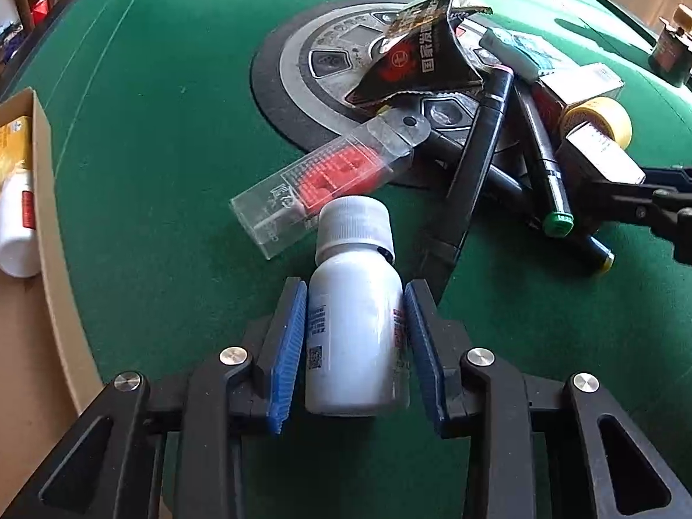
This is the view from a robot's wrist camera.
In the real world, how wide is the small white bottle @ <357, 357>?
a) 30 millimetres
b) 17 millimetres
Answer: a)
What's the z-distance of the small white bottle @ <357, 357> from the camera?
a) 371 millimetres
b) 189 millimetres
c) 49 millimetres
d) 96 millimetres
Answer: d)
